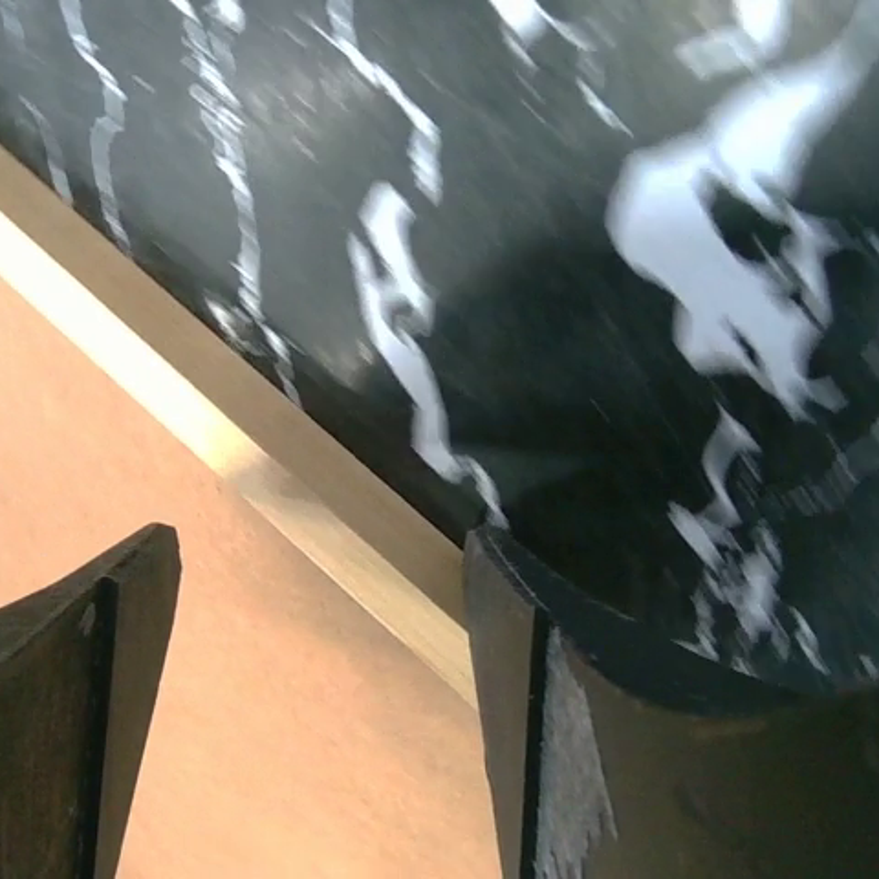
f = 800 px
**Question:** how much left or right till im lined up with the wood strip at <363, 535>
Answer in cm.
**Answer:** 0.9 centimetres to the right.

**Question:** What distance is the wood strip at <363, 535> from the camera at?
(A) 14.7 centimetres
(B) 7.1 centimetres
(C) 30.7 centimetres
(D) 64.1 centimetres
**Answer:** (A) 14.7 centimetres

